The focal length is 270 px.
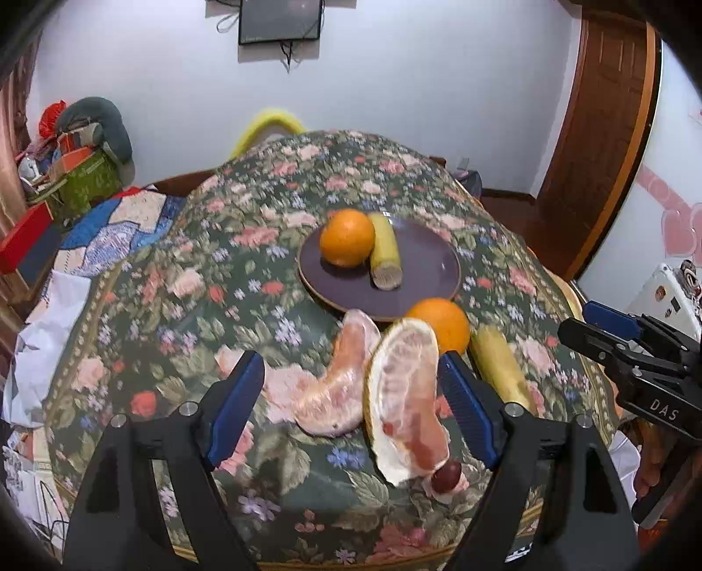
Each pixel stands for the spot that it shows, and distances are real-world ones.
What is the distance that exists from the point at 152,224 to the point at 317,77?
3.551 ft

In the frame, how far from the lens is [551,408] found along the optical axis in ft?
0.622

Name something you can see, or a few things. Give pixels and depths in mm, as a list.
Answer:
- dark plate (422, 280): 313 mm
- floral-covered table (184, 280): 265 mm

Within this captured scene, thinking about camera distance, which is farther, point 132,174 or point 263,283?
point 132,174

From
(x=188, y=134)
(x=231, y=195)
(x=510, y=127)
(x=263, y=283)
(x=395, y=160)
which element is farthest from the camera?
(x=510, y=127)

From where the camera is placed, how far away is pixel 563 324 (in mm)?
133

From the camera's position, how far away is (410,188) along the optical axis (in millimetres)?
516

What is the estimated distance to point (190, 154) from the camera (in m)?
1.204

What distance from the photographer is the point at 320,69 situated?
1.071 metres

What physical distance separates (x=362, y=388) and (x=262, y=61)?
149.4 cm

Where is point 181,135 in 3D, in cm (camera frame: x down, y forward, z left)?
(-81.0, 110.6, 93.6)

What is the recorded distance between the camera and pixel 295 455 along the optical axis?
0.519 feet

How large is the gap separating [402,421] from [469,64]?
1850 millimetres

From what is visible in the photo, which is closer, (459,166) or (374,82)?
(374,82)

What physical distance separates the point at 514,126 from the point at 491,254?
183.5 cm

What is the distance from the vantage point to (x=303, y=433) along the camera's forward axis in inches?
6.87

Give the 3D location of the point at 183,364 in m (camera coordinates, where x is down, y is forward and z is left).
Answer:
(0.069, 0.191, 0.143)

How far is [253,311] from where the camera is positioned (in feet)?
0.851
